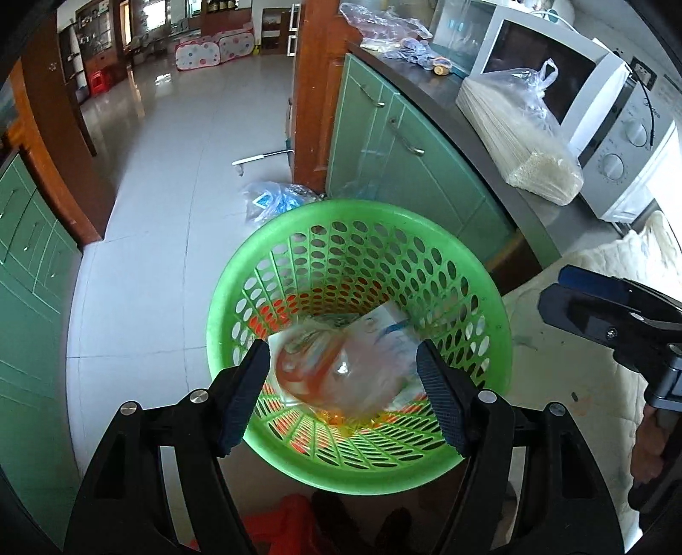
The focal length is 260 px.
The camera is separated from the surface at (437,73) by 441 mm.
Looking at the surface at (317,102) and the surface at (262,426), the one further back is the surface at (317,102).
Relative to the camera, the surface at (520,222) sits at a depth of 246 mm.
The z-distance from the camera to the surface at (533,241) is 234 mm.
